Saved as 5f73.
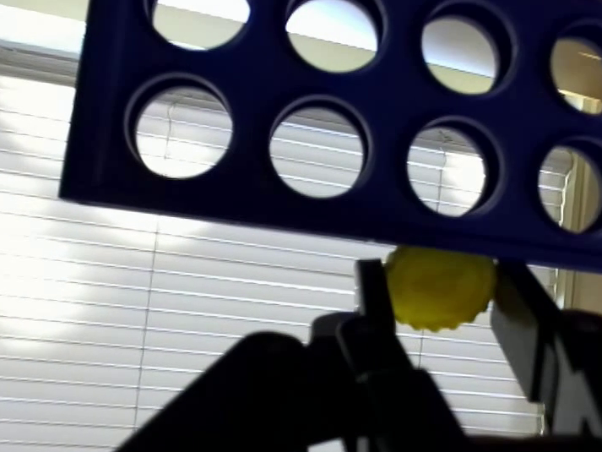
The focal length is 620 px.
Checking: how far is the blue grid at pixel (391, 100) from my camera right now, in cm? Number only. 15.5
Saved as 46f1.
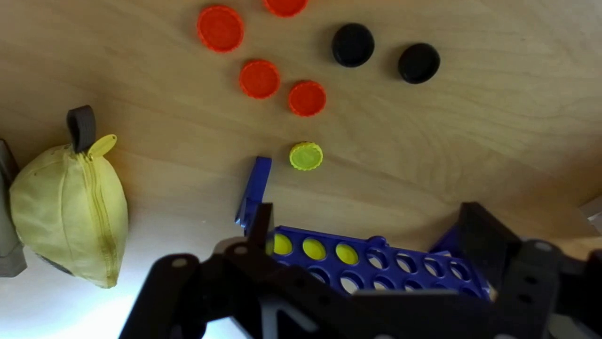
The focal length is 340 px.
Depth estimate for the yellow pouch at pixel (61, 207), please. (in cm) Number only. 29.2
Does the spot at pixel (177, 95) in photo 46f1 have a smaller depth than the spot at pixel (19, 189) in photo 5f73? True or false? true
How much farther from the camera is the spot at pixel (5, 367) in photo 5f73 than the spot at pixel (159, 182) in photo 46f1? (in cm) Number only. 31.8
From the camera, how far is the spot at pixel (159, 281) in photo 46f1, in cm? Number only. 9.8
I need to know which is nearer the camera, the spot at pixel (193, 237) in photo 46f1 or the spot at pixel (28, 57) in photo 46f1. spot at pixel (28, 57) in photo 46f1
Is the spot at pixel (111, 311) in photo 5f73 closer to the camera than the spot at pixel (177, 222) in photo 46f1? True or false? false
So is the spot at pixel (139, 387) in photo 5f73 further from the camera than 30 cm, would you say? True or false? true
